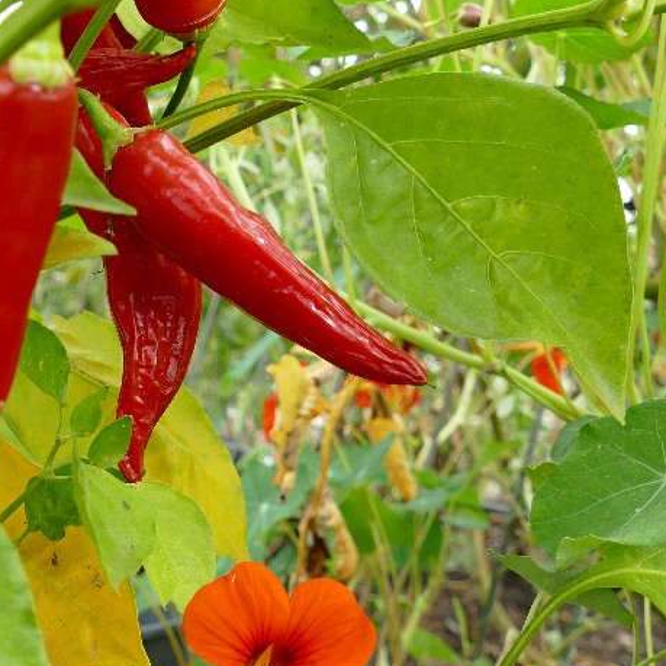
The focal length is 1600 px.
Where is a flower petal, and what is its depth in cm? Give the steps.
Location: (237, 615)
Opposite edges: (193, 650), (279, 581)
Span in the image = sqrt((279 - 193)^2 + (650 - 581)^2) = 110 px
Real span: about 2.5 cm
Distance from the camera = focal length * real span / span in the image = 1600 * 2.5 / 110 = 36.4 cm
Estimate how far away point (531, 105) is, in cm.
27.4
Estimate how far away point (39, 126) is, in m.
0.220
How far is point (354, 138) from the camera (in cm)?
29.5
